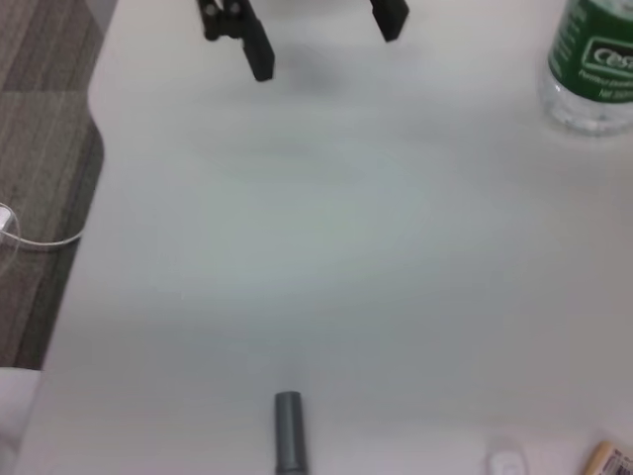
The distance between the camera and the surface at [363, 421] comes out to 266 millimetres.
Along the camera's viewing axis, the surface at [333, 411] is 269 millimetres out.
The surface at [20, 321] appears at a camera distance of 1123 millimetres.
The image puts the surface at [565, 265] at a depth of 297 millimetres.
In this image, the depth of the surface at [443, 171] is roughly 330 millimetres.
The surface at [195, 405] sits 274 millimetres from the camera.
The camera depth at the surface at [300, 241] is 313 millimetres.
